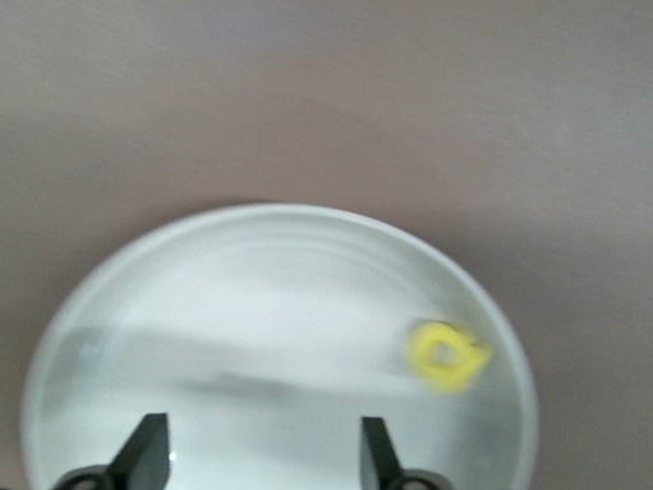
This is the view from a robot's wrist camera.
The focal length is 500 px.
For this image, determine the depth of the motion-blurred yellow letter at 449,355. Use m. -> approx. 0.204 m
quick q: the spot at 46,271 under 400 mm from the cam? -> yes
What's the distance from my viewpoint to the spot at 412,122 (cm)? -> approx. 19.2 cm
